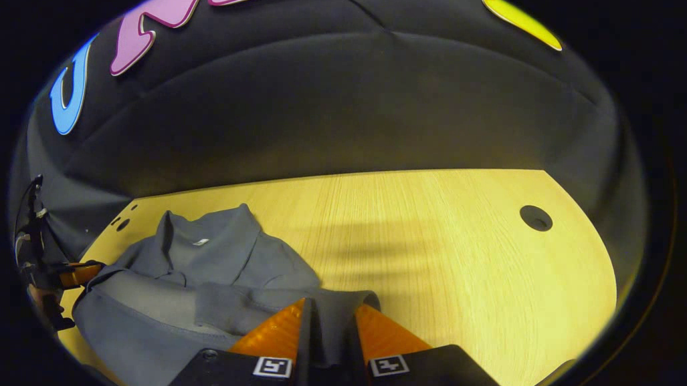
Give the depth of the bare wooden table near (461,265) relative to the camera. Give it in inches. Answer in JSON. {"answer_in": 6.7}
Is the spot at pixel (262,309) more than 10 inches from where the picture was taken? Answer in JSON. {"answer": false}
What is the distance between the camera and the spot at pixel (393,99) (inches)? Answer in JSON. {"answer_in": 9.4}
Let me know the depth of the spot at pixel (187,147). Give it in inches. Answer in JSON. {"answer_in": 11.2}
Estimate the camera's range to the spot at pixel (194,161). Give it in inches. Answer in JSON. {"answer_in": 12.5}
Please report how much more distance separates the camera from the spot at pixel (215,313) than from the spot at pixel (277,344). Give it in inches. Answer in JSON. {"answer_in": 2.8}
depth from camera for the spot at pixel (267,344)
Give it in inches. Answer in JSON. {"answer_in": 2.7}
